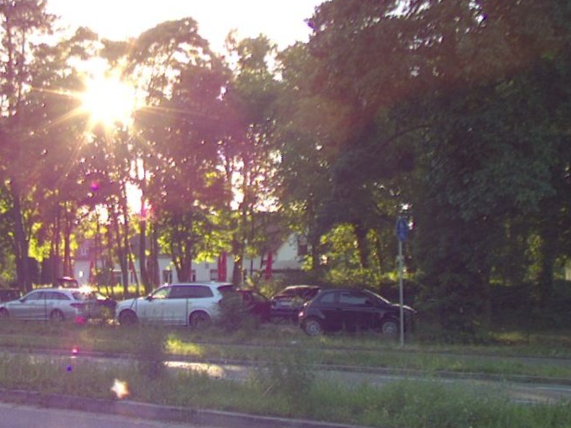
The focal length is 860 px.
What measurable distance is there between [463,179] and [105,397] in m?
16.3

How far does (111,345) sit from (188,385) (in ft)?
41.2

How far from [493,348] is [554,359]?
168cm

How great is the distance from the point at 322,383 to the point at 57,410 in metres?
2.96

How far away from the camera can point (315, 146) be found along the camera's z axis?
36.5 metres

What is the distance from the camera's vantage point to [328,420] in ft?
27.2

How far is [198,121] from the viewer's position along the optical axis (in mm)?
44582

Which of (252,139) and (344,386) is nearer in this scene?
(344,386)

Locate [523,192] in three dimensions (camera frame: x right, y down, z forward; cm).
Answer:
(494, -41, 2058)

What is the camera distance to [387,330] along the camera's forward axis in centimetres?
2776

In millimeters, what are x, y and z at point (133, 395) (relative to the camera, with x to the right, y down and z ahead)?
(-1652, 1950, 9364)

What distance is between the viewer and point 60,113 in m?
44.6

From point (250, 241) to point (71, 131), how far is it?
609 inches

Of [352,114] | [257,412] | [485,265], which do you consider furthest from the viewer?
[352,114]

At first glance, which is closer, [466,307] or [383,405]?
[383,405]

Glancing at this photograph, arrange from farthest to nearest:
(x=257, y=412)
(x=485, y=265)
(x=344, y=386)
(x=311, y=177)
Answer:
(x=311, y=177) → (x=485, y=265) → (x=344, y=386) → (x=257, y=412)

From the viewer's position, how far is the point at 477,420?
26.0ft

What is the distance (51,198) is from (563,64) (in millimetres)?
29856

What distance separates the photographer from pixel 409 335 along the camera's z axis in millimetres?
26260

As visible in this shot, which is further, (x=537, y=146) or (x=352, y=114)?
(x=352, y=114)

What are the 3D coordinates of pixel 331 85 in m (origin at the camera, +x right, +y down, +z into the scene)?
(0.99, -3.01, 22.00)

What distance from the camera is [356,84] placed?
23.4m

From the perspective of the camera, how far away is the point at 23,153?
45.0 metres
